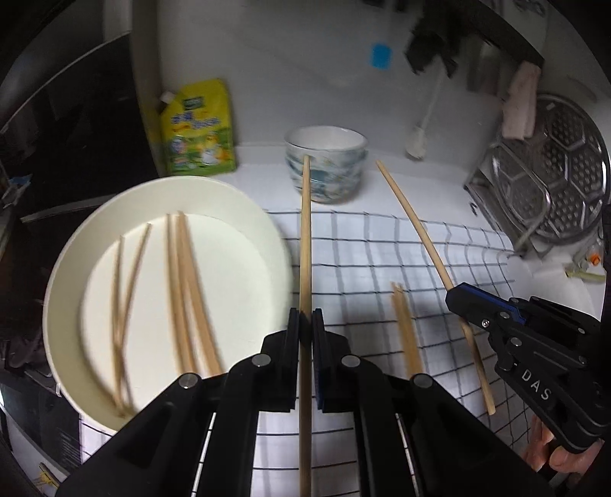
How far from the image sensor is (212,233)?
11.02 inches

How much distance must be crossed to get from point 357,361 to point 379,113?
42.7cm

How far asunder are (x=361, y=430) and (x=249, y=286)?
8.24 inches

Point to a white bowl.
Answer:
[69, 291]

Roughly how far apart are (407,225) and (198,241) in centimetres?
29.2

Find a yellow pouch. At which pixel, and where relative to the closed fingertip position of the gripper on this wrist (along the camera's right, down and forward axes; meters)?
(199,126), offset (-0.181, -0.257, 0.196)

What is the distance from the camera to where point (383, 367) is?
227 mm

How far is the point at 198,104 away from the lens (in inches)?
11.94

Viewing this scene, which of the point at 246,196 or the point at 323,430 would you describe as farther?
the point at 246,196

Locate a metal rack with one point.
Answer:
(550, 184)

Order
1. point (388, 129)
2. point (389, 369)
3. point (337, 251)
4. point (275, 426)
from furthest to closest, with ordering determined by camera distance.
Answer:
point (388, 129), point (337, 251), point (389, 369), point (275, 426)

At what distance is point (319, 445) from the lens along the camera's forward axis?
173 millimetres

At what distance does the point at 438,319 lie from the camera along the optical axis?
10.48 inches

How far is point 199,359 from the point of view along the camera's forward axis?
190 mm

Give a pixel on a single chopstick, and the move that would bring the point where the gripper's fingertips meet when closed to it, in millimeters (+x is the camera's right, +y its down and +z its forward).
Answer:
(306, 245), offset (1, -42, 15)

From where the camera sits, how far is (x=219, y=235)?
0.28 m

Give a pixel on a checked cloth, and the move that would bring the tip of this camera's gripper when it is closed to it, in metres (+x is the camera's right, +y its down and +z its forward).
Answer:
[382, 249], offset (0.111, -0.045, 0.191)

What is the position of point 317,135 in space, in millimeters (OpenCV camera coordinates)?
(20, -197, 343)

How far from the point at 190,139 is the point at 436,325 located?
1.569 ft

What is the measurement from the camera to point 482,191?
444 mm

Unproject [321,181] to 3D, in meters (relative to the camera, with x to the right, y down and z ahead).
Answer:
(0.022, -0.102, 0.308)

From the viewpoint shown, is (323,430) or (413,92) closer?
(323,430)
